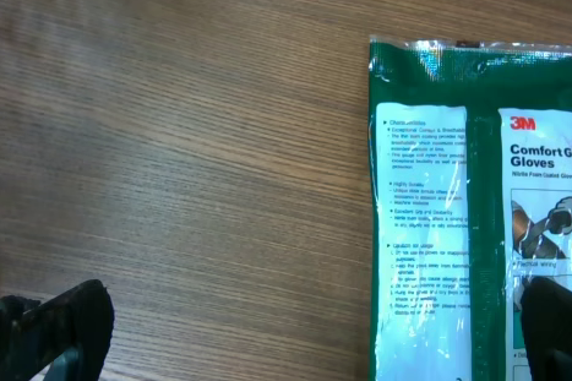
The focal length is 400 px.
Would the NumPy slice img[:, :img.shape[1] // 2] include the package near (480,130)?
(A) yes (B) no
B
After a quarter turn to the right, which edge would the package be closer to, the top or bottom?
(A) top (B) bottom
B
